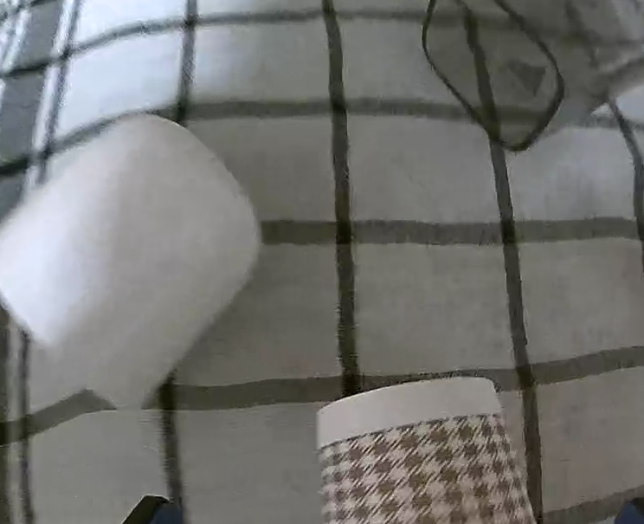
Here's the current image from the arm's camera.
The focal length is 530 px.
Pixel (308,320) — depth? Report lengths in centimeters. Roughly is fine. roughly 18 centimeters
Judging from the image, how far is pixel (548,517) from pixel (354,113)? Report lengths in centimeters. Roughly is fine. roughly 17 centimeters
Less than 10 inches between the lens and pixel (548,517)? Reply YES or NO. YES
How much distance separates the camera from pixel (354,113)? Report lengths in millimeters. roughly 205 millimeters
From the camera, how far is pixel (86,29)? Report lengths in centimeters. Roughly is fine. roughly 22 centimeters
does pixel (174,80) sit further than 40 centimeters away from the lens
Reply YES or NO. NO
